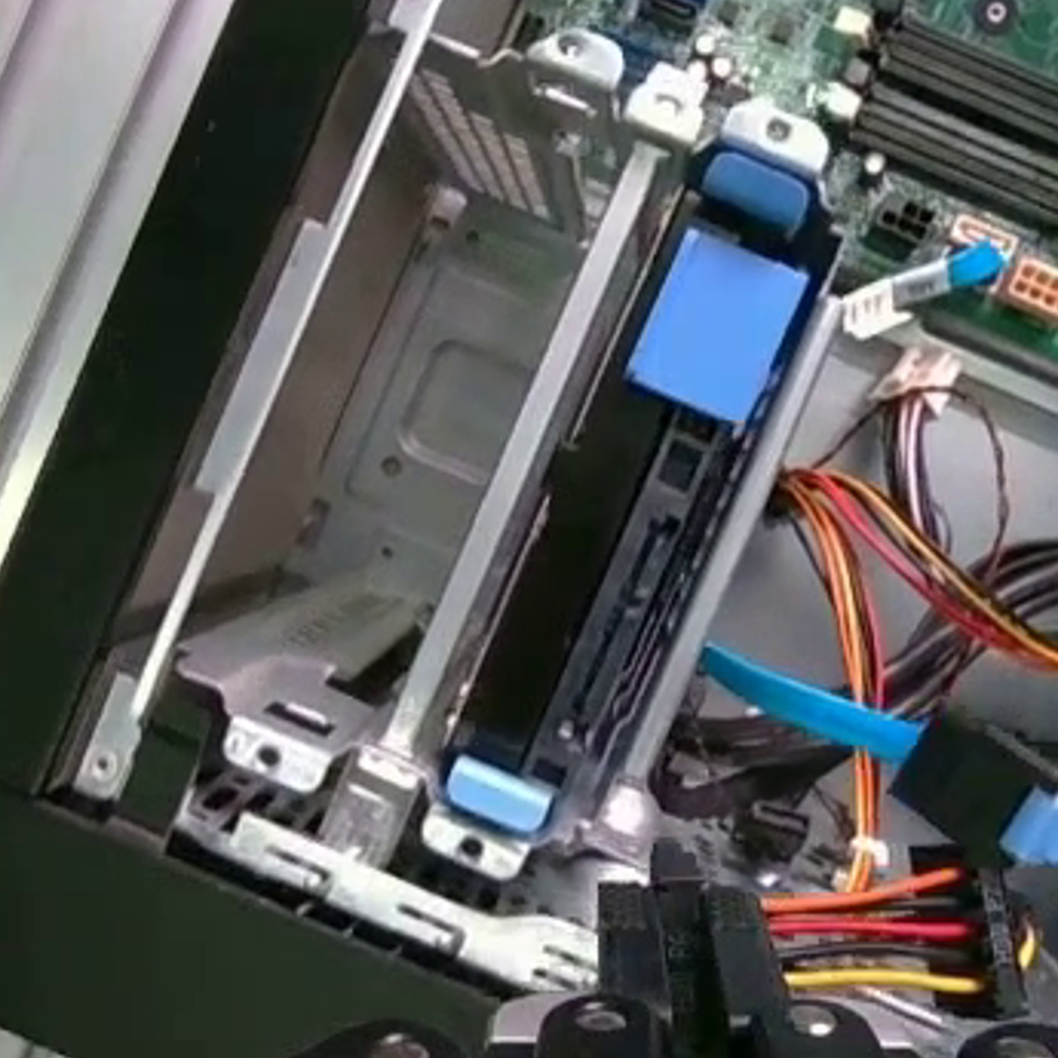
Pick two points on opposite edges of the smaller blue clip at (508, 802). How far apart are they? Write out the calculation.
Actual size ≈ 1.7 cm
Edge pixels: (445, 778), (548, 818)
Size in the image = sqrt((548 - 445)^2 + (818 - 778)^2) = 110 px
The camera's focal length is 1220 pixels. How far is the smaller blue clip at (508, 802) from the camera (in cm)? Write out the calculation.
Depth = focal length * actual size / size in the image = 1220 * 1.7 / 110 = 18.9 cm
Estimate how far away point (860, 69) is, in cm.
31.1
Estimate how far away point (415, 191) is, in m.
0.319
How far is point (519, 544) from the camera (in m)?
0.203
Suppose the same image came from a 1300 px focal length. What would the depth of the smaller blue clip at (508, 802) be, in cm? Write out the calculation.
Depth = focal length * actual size / size in the image = 1300 * 1.7 / 110 = 20.1 cm
